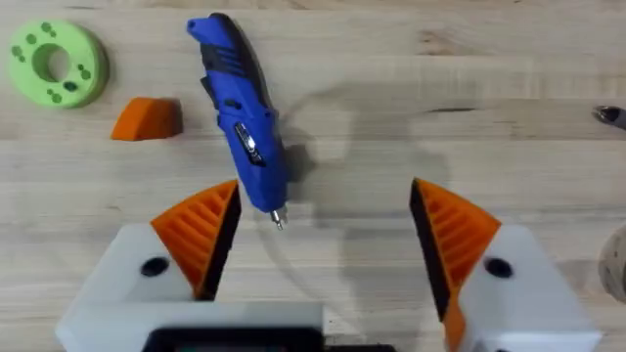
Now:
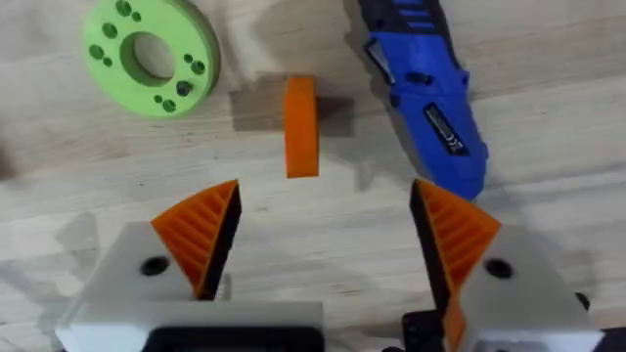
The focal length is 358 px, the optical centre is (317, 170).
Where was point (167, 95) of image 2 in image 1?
[57, 90]
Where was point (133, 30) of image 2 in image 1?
[47, 42]
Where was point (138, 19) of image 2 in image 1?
[53, 35]
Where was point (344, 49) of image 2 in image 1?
[197, 87]
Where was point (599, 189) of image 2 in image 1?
[390, 234]
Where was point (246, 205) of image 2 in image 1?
[101, 201]
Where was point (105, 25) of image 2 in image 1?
[29, 35]
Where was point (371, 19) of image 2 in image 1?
[206, 61]
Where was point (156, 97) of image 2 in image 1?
[49, 90]
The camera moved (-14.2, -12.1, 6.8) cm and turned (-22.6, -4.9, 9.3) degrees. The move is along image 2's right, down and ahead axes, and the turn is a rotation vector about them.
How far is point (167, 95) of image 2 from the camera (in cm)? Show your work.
Same point in image 1: (57, 90)
Lens distortion: small
With the camera's turn undone = (57, 90) rotated by (22.6, 4.9, -9.3) degrees = (44, -21)
Disparity in x = 44 - 167 = -123 px
Pixels from centre = 44 - 317 = -273 px
Depth = (focal length * move right - pixels from centre * move ahead) / disparity = (358 * (-14.2) - (-273) * 6.8) / (-123) = (-5083.6 - (-1856.4)) / (-123) = -3227.2 / (-123) = 26.2 cm
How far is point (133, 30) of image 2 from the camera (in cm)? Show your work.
Same point in image 1: (47, 42)
Lens distortion: small
With the camera's turn undone = (47, 42) rotated by (22.6, 4.9, -9.3) degrees = (8, -80)
Disparity in x = 8 - 133 = -125 px
Pixels from centre = 8 - 317 = -309 px
Depth = (focal length * move right - pixels from centre * move ahead) / disparity = (358 * (-14.2) - (-309) * 6.8) / (-125) = (-5083.6 - (-2101.2)) / (-125) = -2982.4 / (-125) = 23.9 cm
